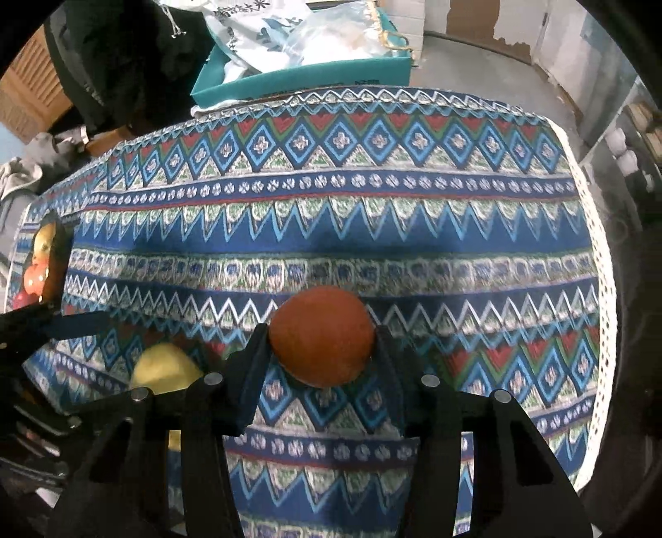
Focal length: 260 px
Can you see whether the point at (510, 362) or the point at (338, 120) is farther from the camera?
The point at (338, 120).
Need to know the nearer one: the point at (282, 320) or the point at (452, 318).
The point at (282, 320).
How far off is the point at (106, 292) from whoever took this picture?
Approximately 20.2 cm.
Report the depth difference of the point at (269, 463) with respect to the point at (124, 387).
Approximately -3.5 cm.
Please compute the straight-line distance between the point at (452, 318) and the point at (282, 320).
Approximately 12.2 cm.
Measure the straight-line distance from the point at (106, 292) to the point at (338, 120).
Approximately 29.4 cm.
